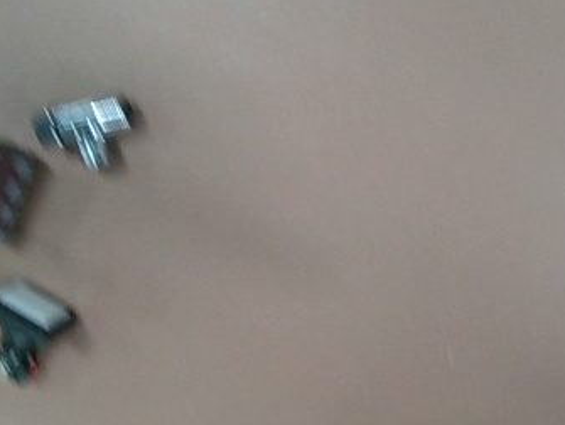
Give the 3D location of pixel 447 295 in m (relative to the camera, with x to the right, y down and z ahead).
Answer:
(0.101, 0.051, 0.388)

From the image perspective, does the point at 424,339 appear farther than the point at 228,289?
No

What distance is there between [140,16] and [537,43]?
0.777 feet

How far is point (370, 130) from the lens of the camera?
0.392 metres

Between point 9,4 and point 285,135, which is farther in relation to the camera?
point 9,4

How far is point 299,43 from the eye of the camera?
15.68 inches

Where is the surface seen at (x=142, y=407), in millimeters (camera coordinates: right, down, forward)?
(-94, 132, 445)

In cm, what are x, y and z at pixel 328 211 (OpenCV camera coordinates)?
(2.8, 0.0, 40.2)

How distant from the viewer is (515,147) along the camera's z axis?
37.2 centimetres

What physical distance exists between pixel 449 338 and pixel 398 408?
0.186 feet

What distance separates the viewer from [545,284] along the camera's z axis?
0.373 m

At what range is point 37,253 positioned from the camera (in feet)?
1.486

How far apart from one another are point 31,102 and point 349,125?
8.16 inches

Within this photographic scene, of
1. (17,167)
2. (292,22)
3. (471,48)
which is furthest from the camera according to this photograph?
(17,167)

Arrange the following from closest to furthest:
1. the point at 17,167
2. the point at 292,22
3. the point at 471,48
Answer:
the point at 471,48
the point at 292,22
the point at 17,167

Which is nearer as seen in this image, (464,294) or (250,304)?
(464,294)

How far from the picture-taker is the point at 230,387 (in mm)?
428

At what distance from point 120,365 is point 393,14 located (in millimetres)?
284

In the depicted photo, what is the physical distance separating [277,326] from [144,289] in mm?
92

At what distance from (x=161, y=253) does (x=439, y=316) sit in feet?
0.597

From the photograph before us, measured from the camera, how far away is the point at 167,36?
41.8 centimetres

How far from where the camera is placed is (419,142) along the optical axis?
1.264ft

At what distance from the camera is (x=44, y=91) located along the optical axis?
17.38 inches
